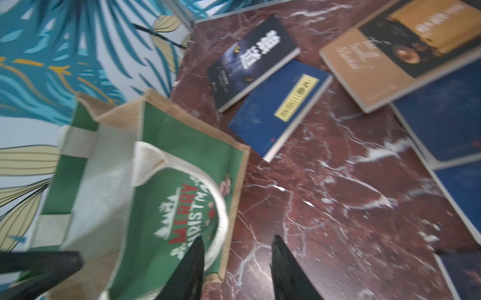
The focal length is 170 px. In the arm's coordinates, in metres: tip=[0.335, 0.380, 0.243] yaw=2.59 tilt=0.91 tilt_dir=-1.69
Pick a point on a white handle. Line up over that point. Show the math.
White handle: pixel (152, 159)
Spot straight below the gripper: (301, 223)
Offset right in the picture ~ -0.099 m
Offset up in the picture ~ 0.060 m
Picture right, in the arm's axes = (cos(yaw), sin(yaw)) = (cos(2.59), sin(2.59)) = (-0.852, 0.524)
Picture up, in the arm's axes = (-sin(yaw), cos(yaw)) = (-0.524, -0.852)
Move = offset right * picture right + offset up * picture up = -0.099 * (-0.852, 0.524) + 0.060 * (-0.524, -0.852) = (0.053, -0.103) m
Goal = tip + move = (0.335, 0.380) + (0.053, -0.103) = (0.388, 0.277) m
Distance to move = sqrt(0.053**2 + (-0.103)**2) = 0.116 m
Lined up before moving (within 0.02 m)? 0.116 >= 0.02, so no
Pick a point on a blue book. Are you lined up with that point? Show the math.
Blue book: pixel (276, 107)
Spot straight below the gripper: (301, 223)
Offset right in the picture ~ -0.022 m
Offset up in the picture ~ 0.201 m
Picture right, in the arm's axes = (cos(yaw), sin(yaw)) = (cos(2.59), sin(2.59)) = (-0.852, 0.524)
Picture up, in the arm's axes = (-sin(yaw), cos(yaw)) = (-0.524, -0.852)
Move = offset right * picture right + offset up * picture up = -0.022 * (-0.852, 0.524) + 0.201 * (-0.524, -0.852) = (-0.087, -0.183) m
Goal = tip + move = (0.335, 0.380) + (-0.087, -0.183) = (0.248, 0.197) m
Distance to move = sqrt((-0.087)**2 + (-0.183)**2) = 0.203 m
Lined up (within 0.02 m)? 0.203 >= 0.02, so no
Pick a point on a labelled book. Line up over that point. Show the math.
Labelled book: pixel (266, 49)
Spot straight below the gripper: (301, 223)
Offset right in the picture ~ -0.031 m
Offset up in the picture ~ 0.334 m
Picture right, in the arm's axes = (cos(yaw), sin(yaw)) = (cos(2.59), sin(2.59)) = (-0.852, 0.524)
Picture up, in the arm's axes = (-sin(yaw), cos(yaw)) = (-0.524, -0.852)
Move = offset right * picture right + offset up * picture up = -0.031 * (-0.852, 0.524) + 0.334 * (-0.524, -0.852) = (-0.149, -0.301) m
Goal = tip + move = (0.335, 0.380) + (-0.149, -0.301) = (0.186, 0.079) m
Distance to move = sqrt((-0.149)**2 + (-0.301)**2) = 0.336 m
Lined up before moving (within 0.02 m)? 0.336 >= 0.02, so no
